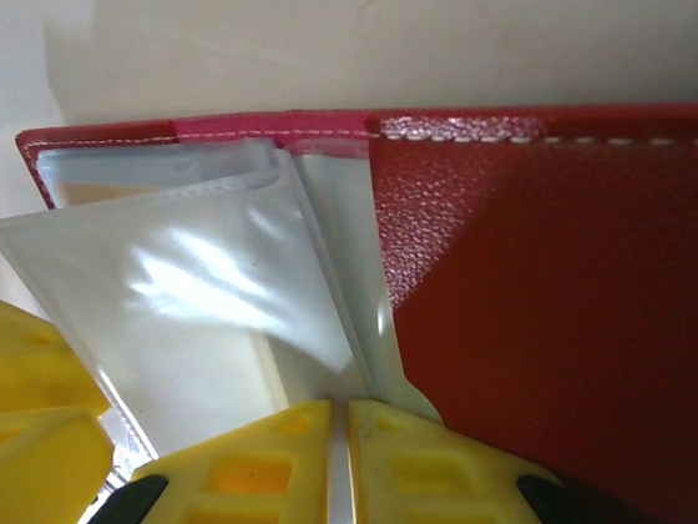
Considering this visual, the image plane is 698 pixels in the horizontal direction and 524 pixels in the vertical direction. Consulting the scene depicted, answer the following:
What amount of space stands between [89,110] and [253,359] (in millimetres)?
65

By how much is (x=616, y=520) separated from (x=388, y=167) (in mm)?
55

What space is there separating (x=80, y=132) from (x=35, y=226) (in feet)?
0.09

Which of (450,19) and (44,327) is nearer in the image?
(450,19)

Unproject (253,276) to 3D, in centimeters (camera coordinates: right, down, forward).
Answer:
(-1.5, 0.2, 7.8)

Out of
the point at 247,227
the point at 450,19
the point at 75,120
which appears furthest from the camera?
the point at 75,120

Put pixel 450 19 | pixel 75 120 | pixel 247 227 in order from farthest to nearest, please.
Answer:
pixel 75 120 > pixel 247 227 > pixel 450 19

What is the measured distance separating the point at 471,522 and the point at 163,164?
0.243 ft

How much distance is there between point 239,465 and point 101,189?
0.06 meters

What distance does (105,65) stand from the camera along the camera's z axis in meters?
0.09

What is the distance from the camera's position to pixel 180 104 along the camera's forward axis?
84mm

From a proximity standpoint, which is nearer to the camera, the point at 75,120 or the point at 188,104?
the point at 188,104

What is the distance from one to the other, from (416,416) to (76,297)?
0.07 metres

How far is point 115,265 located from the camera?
0.09 meters

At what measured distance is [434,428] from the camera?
0.254 ft

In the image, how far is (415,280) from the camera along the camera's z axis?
2.60 inches

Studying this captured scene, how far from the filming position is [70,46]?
9.5 centimetres

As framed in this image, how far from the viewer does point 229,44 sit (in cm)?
7.1

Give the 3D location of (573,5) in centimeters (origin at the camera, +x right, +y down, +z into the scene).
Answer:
(2.1, -2.4, 4.5)

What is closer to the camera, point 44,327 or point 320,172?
point 320,172

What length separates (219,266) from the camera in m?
0.08

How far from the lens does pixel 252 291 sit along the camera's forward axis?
0.263 ft

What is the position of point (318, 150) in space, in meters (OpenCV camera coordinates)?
(-0.004, -0.015, 0.067)
